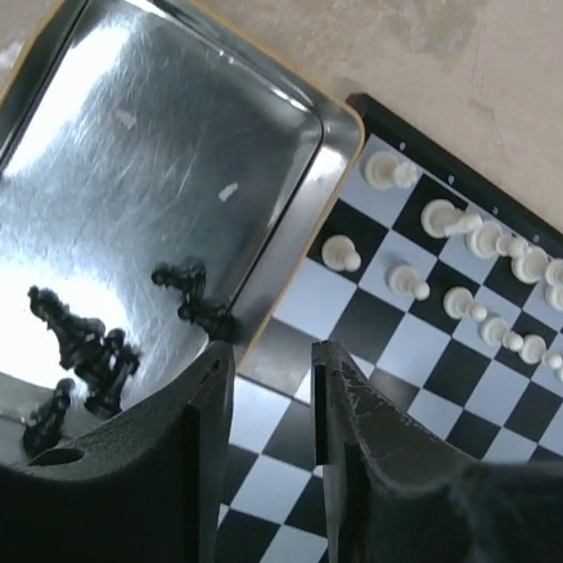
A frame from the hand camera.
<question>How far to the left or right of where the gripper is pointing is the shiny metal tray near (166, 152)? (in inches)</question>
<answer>2.1 inches left, roughly.</answer>
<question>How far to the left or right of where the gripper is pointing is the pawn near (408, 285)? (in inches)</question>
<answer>2.1 inches right, roughly.</answer>
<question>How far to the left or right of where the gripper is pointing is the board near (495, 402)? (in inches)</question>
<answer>4.4 inches right, roughly.</answer>
